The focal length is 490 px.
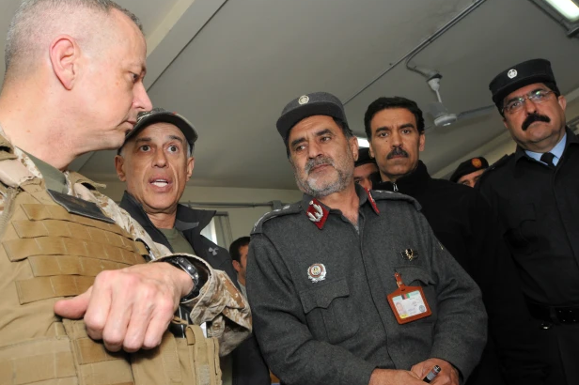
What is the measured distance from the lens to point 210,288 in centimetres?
114

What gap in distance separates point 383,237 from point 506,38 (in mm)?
4815

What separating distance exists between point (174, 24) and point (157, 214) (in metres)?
2.27

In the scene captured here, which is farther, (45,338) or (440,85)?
(440,85)

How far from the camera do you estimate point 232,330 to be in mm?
1393

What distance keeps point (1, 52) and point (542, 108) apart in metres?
3.88

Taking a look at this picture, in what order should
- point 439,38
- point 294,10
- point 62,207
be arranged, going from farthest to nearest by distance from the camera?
1. point 439,38
2. point 294,10
3. point 62,207

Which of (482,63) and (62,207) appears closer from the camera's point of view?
(62,207)

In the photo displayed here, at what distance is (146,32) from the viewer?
4.14m

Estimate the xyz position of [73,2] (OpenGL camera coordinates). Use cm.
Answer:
(-55, 48, -122)

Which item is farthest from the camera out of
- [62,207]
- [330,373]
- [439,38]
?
[439,38]

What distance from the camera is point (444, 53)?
226 inches

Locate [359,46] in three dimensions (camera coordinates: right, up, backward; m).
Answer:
(0.73, 1.53, -5.11)

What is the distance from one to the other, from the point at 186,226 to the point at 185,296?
1.32 metres

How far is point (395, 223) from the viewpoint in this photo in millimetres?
2015

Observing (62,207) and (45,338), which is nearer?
(45,338)

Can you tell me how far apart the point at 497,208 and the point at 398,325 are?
1.14m

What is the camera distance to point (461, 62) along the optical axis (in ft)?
19.8

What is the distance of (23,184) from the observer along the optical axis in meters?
0.97

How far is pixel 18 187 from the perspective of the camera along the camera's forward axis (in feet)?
3.17

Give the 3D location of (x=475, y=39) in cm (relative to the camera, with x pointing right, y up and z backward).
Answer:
(213, 175, -565)

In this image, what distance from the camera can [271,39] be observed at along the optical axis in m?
4.61

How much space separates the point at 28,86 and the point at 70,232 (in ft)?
1.34
